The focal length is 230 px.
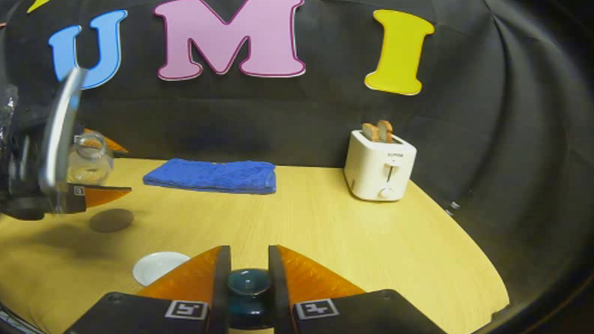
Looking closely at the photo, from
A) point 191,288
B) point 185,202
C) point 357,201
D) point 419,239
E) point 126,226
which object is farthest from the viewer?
point 357,201

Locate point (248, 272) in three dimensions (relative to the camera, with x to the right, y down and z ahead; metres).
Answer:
(-0.024, 0.066, 0.109)

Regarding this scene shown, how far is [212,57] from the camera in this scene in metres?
0.453

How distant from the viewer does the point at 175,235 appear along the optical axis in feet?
1.122

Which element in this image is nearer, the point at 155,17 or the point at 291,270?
the point at 291,270

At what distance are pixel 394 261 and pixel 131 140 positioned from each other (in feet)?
2.634

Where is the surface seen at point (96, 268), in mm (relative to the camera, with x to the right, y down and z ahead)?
(-299, 185, 206)

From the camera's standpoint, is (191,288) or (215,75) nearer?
(191,288)

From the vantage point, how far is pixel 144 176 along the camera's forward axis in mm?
499

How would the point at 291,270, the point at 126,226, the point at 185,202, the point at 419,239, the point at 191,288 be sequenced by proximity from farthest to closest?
the point at 185,202
the point at 419,239
the point at 126,226
the point at 291,270
the point at 191,288

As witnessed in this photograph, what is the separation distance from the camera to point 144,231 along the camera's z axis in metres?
0.333

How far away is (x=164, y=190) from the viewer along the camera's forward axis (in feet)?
1.600

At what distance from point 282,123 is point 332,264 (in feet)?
1.353

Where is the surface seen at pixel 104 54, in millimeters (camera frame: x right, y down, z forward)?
(-522, -392, 378)

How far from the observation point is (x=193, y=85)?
0.499 m

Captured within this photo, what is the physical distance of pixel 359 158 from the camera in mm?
497

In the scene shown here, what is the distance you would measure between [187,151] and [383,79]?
0.608 metres

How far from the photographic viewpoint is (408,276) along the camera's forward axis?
0.283m

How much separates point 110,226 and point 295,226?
14.69 inches

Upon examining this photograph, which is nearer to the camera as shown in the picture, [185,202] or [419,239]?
[419,239]

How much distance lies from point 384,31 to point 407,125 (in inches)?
12.23

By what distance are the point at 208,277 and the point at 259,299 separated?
0.093ft

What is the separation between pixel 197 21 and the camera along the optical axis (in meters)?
0.382
